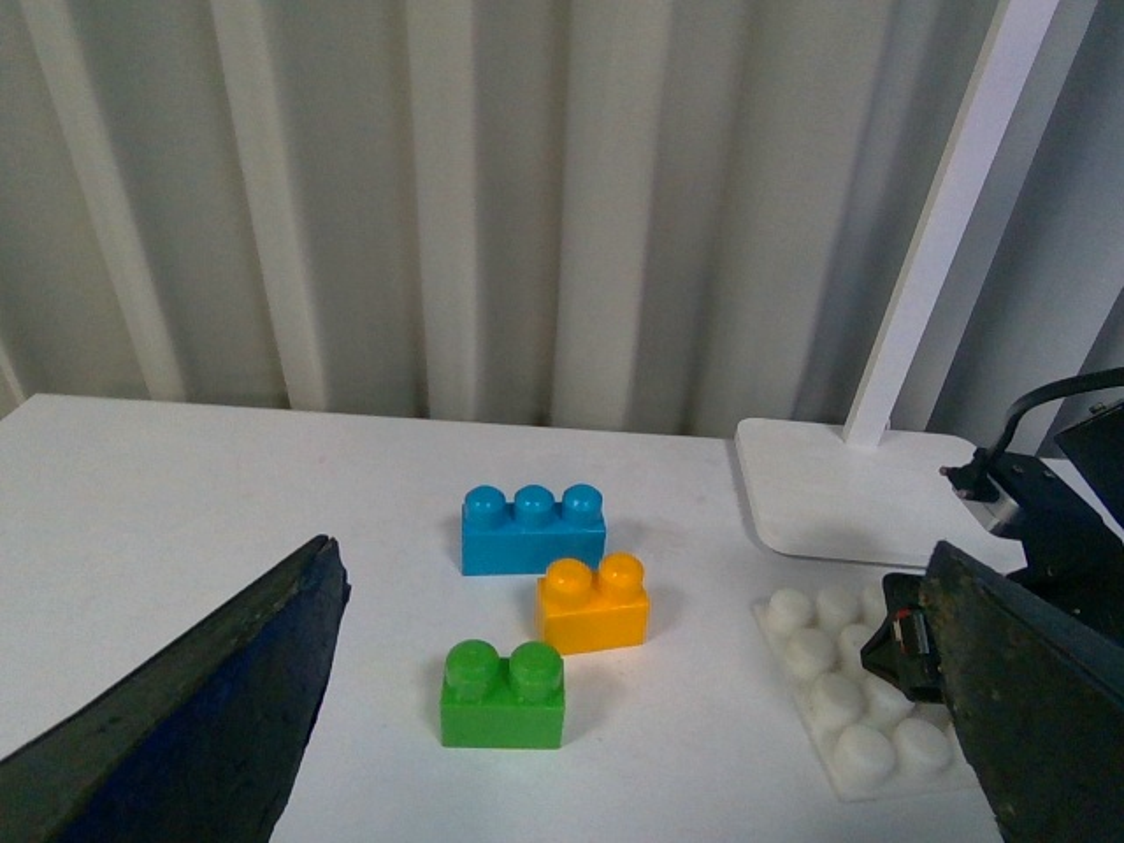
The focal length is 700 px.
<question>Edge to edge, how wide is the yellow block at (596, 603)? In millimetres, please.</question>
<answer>68 mm</answer>
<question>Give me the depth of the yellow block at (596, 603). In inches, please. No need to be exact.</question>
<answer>16 in</answer>
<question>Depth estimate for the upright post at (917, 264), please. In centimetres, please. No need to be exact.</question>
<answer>51 cm</answer>
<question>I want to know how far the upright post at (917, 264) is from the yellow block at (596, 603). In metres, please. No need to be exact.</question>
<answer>0.34 m</answer>
